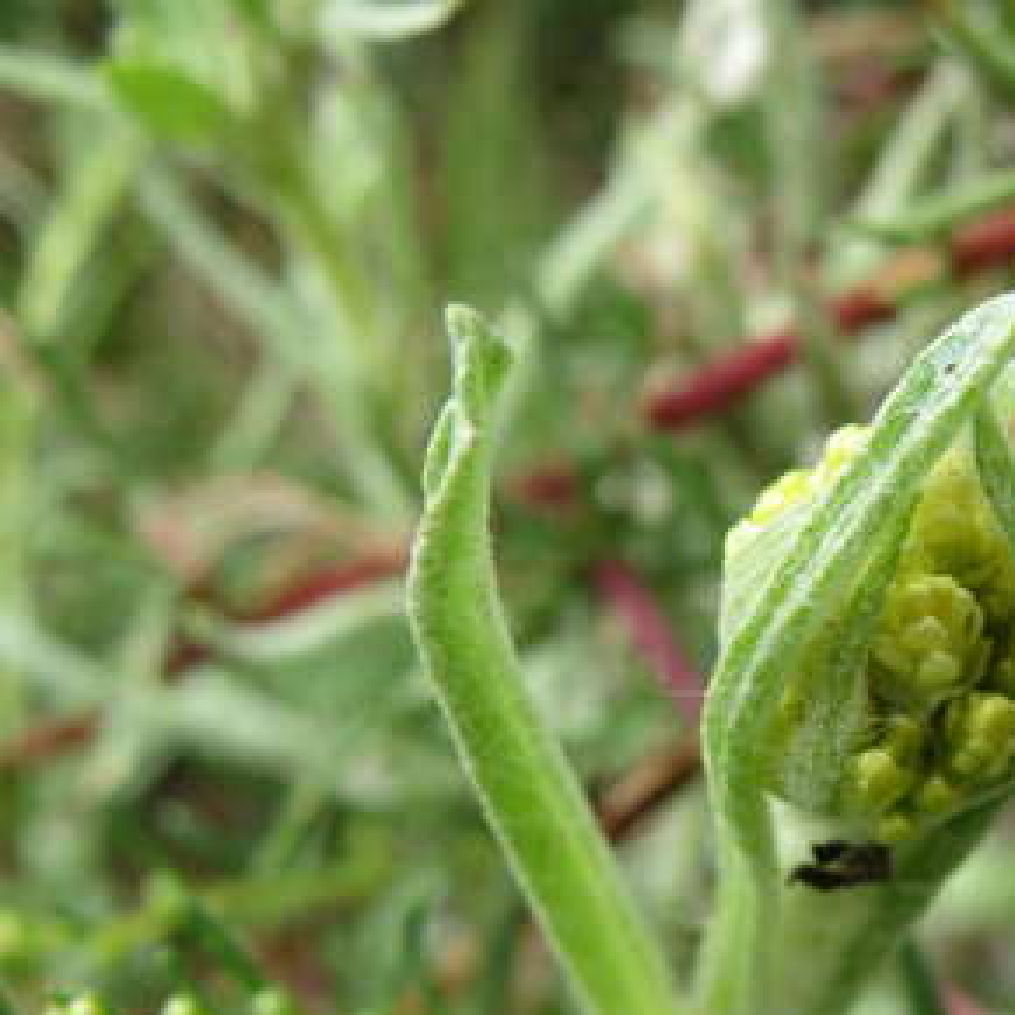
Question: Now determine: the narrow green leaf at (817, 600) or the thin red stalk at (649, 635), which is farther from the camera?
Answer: I think the thin red stalk.

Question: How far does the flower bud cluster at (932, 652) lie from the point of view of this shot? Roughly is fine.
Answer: The depth is 95 mm.

